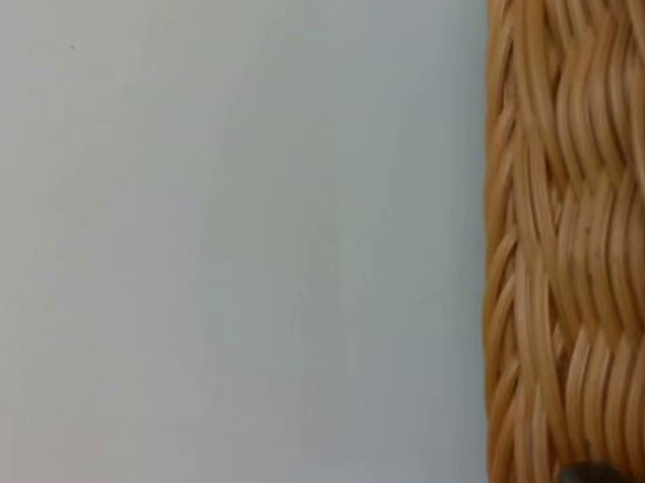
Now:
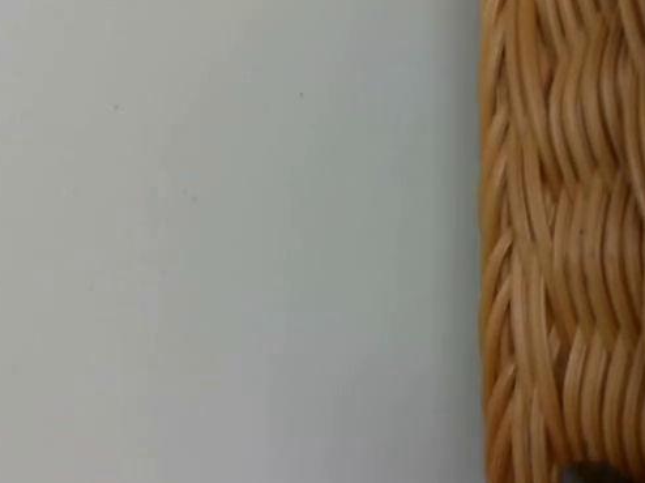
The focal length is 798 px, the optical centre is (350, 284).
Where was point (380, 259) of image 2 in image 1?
[253, 112]
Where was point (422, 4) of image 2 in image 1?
out of view
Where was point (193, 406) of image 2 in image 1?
[74, 229]
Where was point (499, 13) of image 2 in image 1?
moved
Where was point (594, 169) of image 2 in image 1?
moved
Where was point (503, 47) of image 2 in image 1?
moved
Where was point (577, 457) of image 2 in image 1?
on the gripper
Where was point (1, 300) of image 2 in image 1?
out of view
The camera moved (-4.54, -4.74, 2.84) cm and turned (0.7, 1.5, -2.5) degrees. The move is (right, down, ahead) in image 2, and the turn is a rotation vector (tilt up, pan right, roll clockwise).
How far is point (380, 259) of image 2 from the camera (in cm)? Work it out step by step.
In image 1: (253, 112)
Lens distortion: small
Corrected for the turn = (253, 112) rotated by (-0.7, -1.5, 2.5) degrees = (239, 117)
Parallax in y = 117 − 259 = -142 px
Pixels from centre = 117 − 284 = -167 px
Depth = (focal length × move down − pixels from centre × move ahead) ÷ parallax = (798 × (-4.74) − (-167) × 2.84) ÷ (-142) = (-3782.52 − (-474.28)) ÷ (-142) = -3308.24 ÷ (-142) = 23.3 cm
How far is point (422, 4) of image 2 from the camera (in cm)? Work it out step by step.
In image 1: out of view, so can't triangulate
Depth ≈ 25.3 cm
